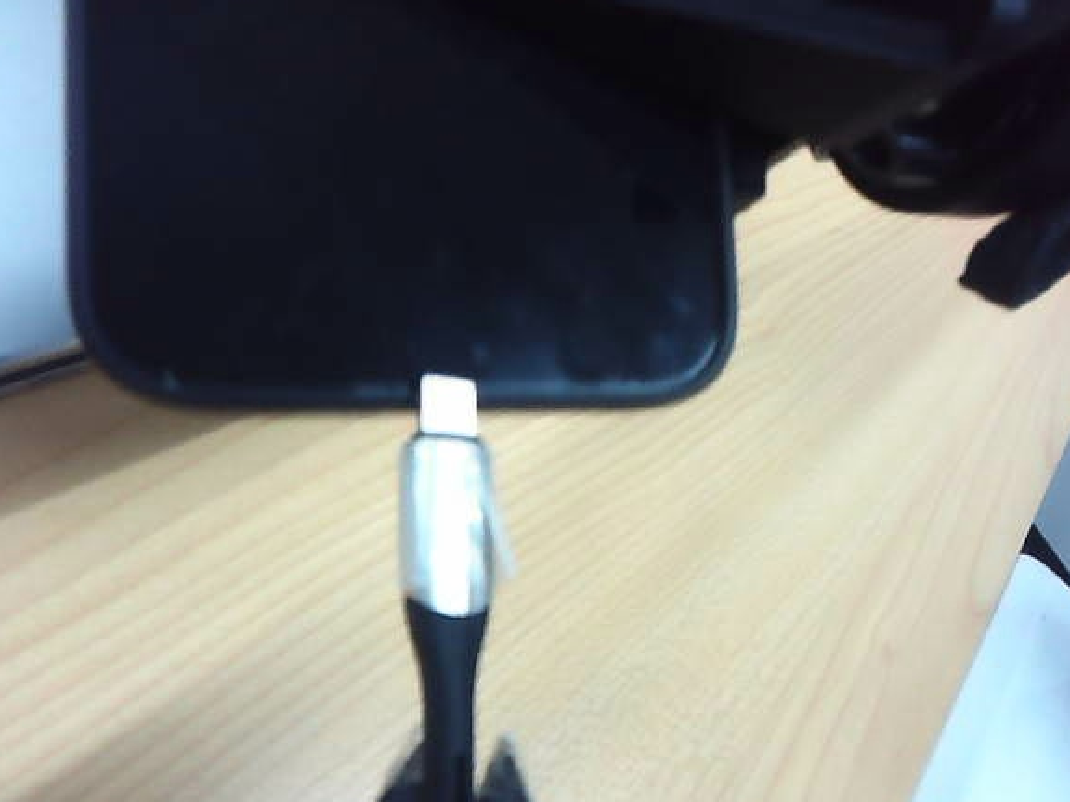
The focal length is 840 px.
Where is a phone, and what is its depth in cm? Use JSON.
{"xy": [346, 190], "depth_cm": 9.4}
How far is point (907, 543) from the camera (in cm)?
30.3
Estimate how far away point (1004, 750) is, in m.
0.281
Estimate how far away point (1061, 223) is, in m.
0.134
